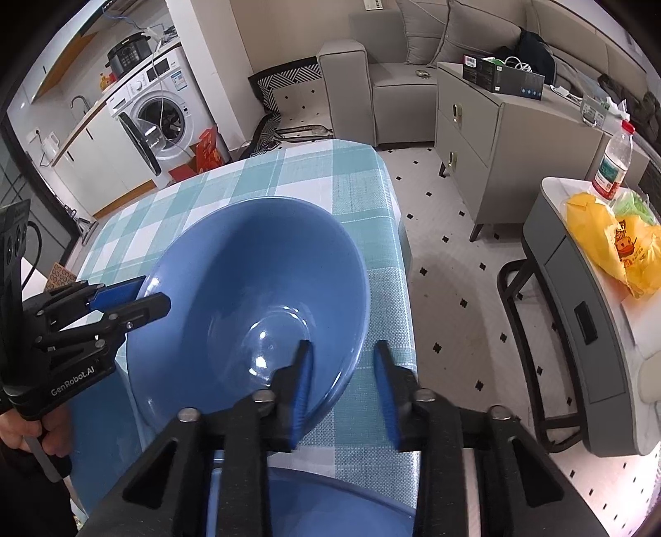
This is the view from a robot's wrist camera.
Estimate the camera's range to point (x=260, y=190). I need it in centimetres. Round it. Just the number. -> 32
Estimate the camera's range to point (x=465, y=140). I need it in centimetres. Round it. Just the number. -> 56
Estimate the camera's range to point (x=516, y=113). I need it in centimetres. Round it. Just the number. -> 33
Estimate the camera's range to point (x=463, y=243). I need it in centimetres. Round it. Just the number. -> 75
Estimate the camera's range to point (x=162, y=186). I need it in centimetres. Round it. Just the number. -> 133
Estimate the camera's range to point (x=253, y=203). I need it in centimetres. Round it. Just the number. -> 17
